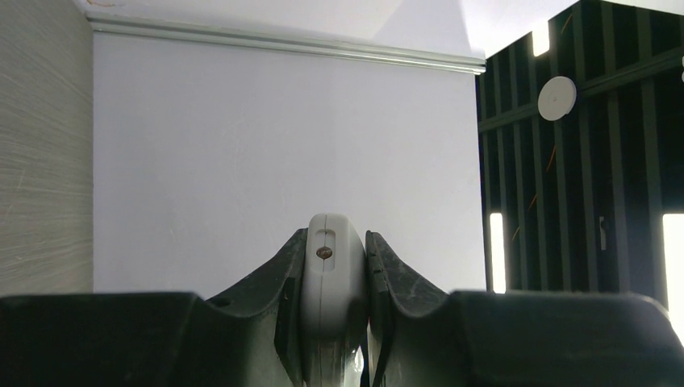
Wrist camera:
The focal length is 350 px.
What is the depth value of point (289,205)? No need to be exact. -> Roughly 0.80 m.
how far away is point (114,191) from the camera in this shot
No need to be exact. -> About 0.67 m.
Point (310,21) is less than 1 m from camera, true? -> yes
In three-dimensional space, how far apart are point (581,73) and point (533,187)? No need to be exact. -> About 0.73 m.
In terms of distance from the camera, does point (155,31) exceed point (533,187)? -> no
